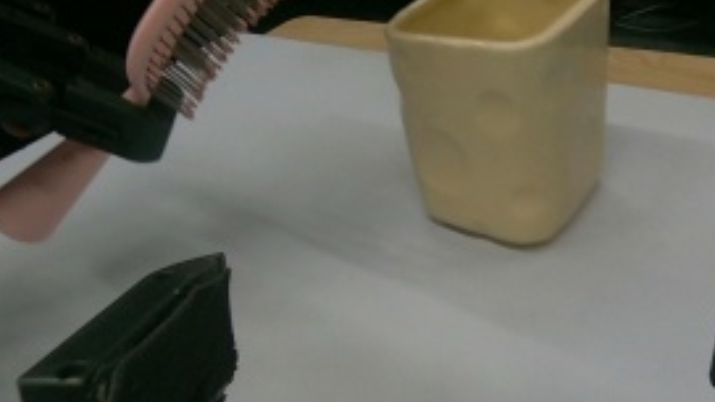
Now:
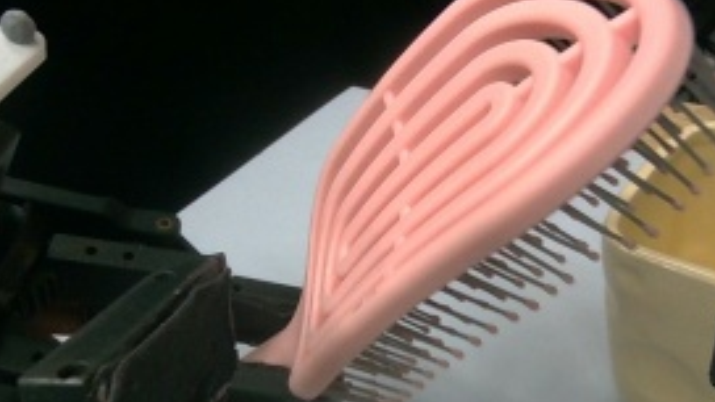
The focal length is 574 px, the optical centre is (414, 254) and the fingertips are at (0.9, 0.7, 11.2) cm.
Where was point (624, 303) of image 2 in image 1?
[409, 94]
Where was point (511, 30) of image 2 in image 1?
out of view
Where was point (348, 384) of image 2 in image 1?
[167, 83]
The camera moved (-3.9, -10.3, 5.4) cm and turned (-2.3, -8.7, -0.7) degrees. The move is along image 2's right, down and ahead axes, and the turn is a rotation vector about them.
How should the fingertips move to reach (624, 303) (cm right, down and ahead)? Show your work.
In image 1: (409, 94)
Lens distortion: small
Corrected for the turn = (409, 94) rotated by (2.3, 8.7, 0.7) degrees = (499, 67)
Parallax in y = 67 − 303 = -236 px
Pixels from centre = 67 − 254 = -187 px
Depth = (focal length × move down − pixels from centre × move ahead) / parallax = (574 × (-10.3) − (-187) × 5.4) / (-236) = (-5912.2 − (-1009.8)) / (-236) = -4902.4 / (-236) = 20.8 cm
Right of the camera = (x − centre x) × depth / focal length = (624 − 414) × 20.8 / 574 = 7.6 cm
Down from the camera = (y − centre y) × depth / focal length = (303 − 254) × 20.8 / 574 = 1.8 cm
From the fingertips = (right, down, depth) − fingertips = (7.6, 1.8, 20.8) − (0.9, 0.7, 11.2) = (6.7, 1.1, 9.6) cm
Between the fingers? no
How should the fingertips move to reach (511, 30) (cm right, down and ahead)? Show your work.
In image 1: out of view, so can't triangulate
Depth by eye ≈ 11.3 cm
Right of the camera = (x − centre x) × depth / focal length = (511 − 414) × 11.3 / 574 = 1.9 cm
Down from the camera = (y − centre y) × depth / focal length = (30 − 254) × 11.3 / 574 = -4.4 cm
From the fingertips = (right, down, depth) − fingertips = (1.9, -4.4, 11.3) − (0.9, 0.7, 11.2) = (1.0, -5.1, 0.1) cm
Between the fingers? no
